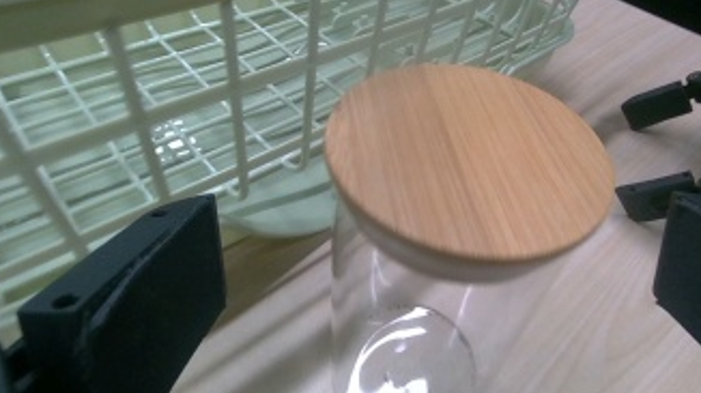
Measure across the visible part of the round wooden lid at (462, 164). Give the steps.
Actual span ≈ 6.6 cm
Edge pixels: (325, 143), (611, 187)
Apparent span = √((611 − 325)² + (187 − 143)²) = 289 px
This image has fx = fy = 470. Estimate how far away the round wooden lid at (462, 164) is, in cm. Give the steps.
Depth = focal length × actual span / apparent span = 470 × 6.6 / 289 = 10.7 cm
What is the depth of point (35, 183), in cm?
12.7
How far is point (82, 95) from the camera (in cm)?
27.0
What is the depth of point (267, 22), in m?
0.34
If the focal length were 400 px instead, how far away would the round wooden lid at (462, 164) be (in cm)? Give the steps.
Depth = focal length × actual span / apparent span = 400 × 6.6 / 289 = 9.1 cm
